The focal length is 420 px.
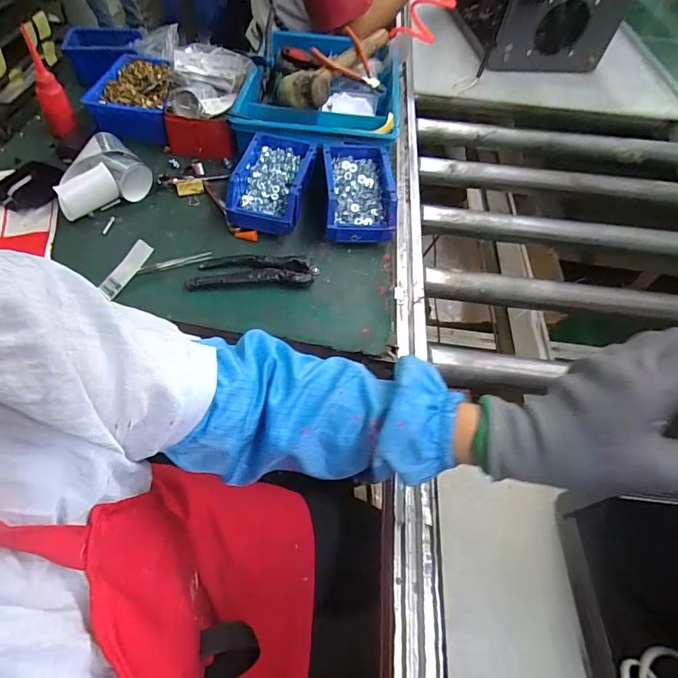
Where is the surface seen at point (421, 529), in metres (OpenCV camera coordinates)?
(0.081, 0.194, 0.461)

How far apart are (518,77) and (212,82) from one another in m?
0.822

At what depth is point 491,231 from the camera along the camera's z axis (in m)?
0.793

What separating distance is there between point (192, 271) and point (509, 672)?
0.545 meters

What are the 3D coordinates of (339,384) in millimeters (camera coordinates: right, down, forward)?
(-2, 34, 333)

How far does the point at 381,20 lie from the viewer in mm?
1079

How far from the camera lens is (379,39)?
867 mm

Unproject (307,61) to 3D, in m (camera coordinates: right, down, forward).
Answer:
(-0.066, -0.563, 0.817)

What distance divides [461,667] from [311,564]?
0.689ft

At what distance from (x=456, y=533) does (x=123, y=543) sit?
1.109ft

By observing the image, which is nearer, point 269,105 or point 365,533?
point 365,533

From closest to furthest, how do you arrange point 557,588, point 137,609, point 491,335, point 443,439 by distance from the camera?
point 137,609, point 443,439, point 557,588, point 491,335

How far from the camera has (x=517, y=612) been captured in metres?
0.426

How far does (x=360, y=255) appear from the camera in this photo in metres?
0.633

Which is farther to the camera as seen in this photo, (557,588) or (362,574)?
(362,574)

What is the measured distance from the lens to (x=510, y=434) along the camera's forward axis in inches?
11.66

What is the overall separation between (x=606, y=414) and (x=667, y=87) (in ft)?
4.218

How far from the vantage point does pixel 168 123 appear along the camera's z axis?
26.76 inches

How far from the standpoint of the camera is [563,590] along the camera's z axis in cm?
43.9

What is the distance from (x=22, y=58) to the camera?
1868 millimetres

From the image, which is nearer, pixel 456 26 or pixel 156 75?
pixel 156 75

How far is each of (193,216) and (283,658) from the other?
0.613 meters

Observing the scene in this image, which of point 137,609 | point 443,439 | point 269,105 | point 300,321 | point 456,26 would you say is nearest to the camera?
point 137,609
